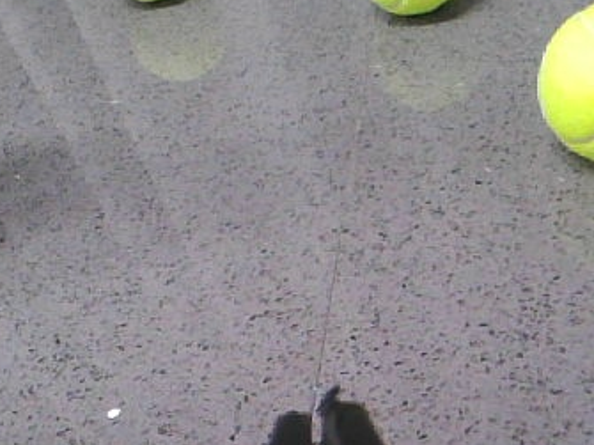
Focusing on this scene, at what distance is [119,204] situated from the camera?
0.432 meters

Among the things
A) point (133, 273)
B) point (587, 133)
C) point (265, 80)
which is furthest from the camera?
point (265, 80)

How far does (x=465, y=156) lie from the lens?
394 mm

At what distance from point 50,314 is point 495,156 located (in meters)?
0.208

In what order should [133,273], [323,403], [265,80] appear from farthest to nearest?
[265,80], [133,273], [323,403]

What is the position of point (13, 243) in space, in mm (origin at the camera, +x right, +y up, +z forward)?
(-139, -10, 429)

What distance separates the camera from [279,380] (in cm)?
32.2

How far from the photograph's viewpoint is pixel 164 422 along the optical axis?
320 mm

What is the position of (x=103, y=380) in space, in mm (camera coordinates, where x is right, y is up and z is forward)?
(-76, -62, 344)

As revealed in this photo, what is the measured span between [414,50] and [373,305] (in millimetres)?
187

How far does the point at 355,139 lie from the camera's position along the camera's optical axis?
42.6 centimetres

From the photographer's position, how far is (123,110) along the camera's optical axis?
0.503 meters

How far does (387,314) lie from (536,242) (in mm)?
66

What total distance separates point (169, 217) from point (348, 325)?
4.76 inches

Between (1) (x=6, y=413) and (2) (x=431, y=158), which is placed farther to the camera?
(2) (x=431, y=158)

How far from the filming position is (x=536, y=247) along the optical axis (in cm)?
34.0

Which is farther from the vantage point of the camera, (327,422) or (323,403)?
(323,403)

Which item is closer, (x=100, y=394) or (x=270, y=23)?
(x=100, y=394)

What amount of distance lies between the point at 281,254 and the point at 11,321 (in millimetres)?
123

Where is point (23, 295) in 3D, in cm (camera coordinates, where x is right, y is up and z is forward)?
(-12.4, -3.3, 39.7)

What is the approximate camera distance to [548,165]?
1.232ft

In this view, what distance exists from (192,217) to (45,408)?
0.371ft

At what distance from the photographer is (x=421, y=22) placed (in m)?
0.494
